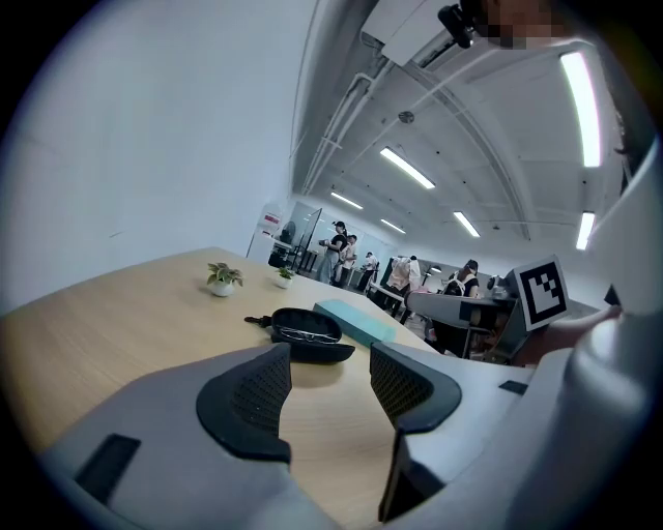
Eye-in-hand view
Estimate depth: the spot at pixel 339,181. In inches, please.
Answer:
204.1 in
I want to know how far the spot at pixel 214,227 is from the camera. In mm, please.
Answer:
794 mm
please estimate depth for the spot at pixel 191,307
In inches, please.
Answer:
9.6 in
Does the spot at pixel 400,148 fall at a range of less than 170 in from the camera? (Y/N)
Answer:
Y
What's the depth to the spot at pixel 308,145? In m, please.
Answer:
3.200 m
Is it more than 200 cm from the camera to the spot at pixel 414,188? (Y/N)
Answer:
Y
